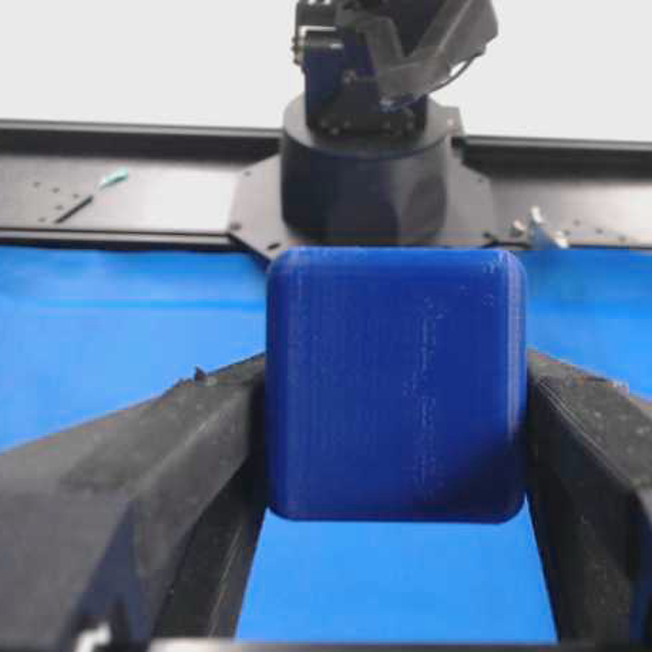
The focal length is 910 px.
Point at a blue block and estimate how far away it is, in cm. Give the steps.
Position in the image: (393, 385)
Edges: (393, 520), (397, 249)
Apparent span = √((397 - 393)² + (520 - 249)²) = 271 px
True span ≈ 4.0 cm
Distance = focal length × true span / apparent span = 910 × 4.0 / 271 = 13.4 cm
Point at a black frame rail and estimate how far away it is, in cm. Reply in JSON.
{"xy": [87, 137], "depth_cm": 78.0}
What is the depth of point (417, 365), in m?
0.135
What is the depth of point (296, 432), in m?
0.135
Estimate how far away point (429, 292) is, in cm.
13.5
